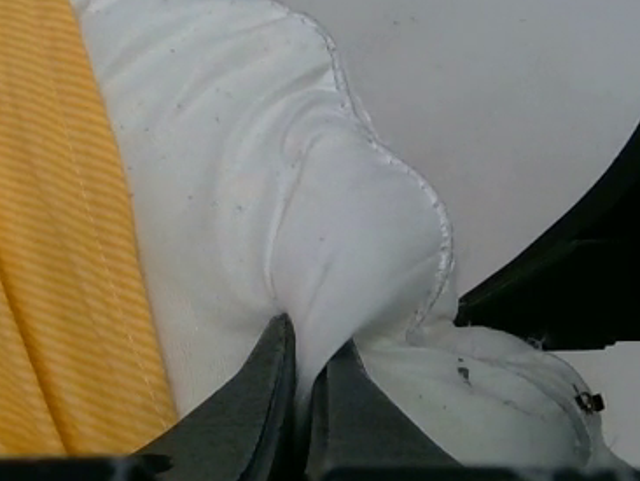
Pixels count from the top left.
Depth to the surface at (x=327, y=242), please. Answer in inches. 5.4 inches
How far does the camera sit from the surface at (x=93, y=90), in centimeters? 16.8 centimeters
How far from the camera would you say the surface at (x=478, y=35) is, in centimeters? 60.5 centimeters
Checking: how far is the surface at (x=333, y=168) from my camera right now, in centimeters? 14.5 centimeters
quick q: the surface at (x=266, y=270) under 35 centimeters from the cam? yes
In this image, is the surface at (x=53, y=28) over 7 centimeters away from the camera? yes
